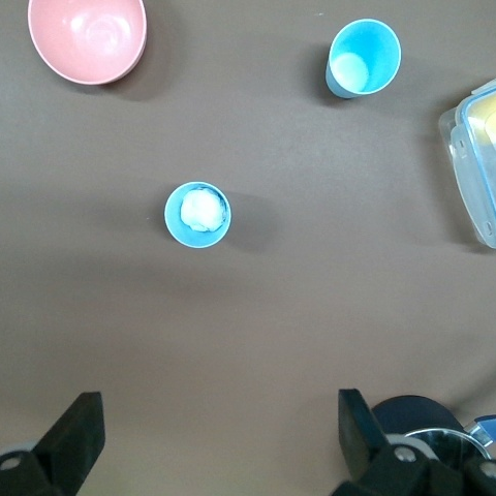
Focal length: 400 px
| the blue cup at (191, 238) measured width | 85 mm |
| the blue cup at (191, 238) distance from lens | 514 mm |
